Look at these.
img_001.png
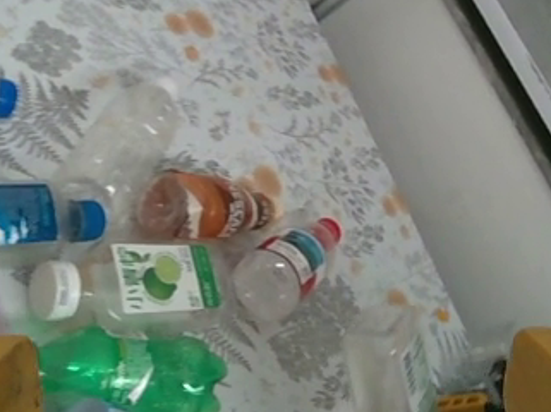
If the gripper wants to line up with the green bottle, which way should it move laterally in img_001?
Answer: Left.
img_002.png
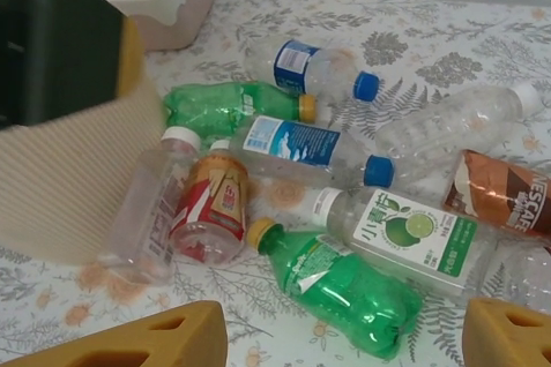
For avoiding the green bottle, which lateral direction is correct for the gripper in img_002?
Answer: Left.
